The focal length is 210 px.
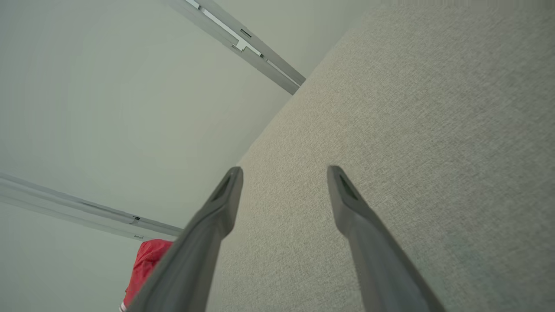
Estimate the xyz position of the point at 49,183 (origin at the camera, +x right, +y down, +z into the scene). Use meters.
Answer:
(-0.996, 0.125, 0.886)

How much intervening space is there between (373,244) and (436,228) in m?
0.12

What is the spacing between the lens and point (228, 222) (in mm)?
86

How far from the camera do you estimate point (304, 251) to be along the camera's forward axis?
22.7 centimetres

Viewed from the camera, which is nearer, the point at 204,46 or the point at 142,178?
the point at 204,46

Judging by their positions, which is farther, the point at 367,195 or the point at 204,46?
the point at 204,46

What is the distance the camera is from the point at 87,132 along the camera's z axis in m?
0.77

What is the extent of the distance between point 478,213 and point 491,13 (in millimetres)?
176

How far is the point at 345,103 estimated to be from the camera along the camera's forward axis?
278 millimetres

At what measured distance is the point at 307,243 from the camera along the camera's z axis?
0.23 meters

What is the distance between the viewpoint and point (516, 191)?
123mm

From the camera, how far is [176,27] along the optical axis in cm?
60.3

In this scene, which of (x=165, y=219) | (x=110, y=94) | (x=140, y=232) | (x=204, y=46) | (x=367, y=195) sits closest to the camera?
(x=367, y=195)

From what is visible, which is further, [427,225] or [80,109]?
[80,109]

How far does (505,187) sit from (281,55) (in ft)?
2.15

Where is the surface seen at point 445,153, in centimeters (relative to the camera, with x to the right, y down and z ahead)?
(12.8, -0.1, 16.1)

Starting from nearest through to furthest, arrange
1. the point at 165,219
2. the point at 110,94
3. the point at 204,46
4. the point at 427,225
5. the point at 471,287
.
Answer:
the point at 471,287 → the point at 427,225 → the point at 204,46 → the point at 110,94 → the point at 165,219

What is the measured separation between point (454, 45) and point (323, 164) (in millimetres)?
169

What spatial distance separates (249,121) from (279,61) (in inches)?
9.31

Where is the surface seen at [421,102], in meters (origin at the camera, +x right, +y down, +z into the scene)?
(0.131, -0.048, 0.193)

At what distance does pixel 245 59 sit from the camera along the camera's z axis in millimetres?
673

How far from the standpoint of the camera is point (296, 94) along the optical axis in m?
0.45

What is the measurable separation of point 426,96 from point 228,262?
1.127 feet
